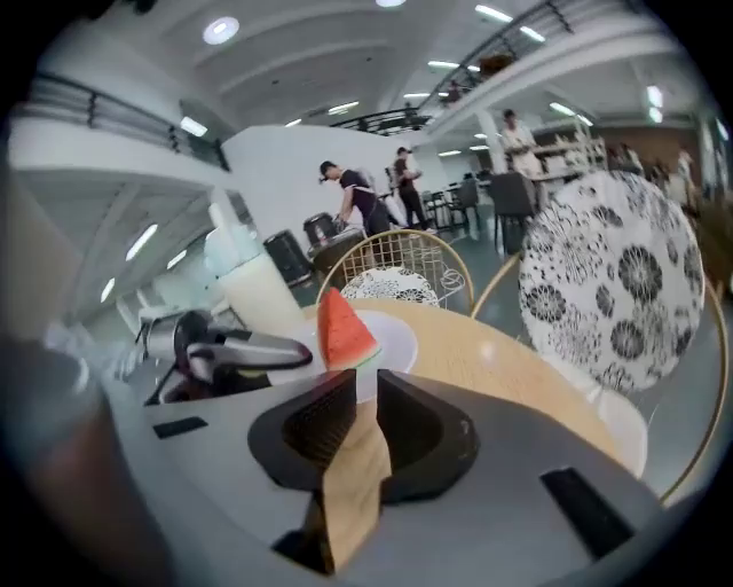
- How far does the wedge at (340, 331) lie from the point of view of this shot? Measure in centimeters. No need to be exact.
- 15 cm
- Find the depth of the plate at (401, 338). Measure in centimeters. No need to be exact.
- 17 cm
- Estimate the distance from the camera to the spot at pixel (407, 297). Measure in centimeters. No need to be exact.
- 53 cm
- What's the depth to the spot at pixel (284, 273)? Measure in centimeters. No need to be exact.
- 308 cm
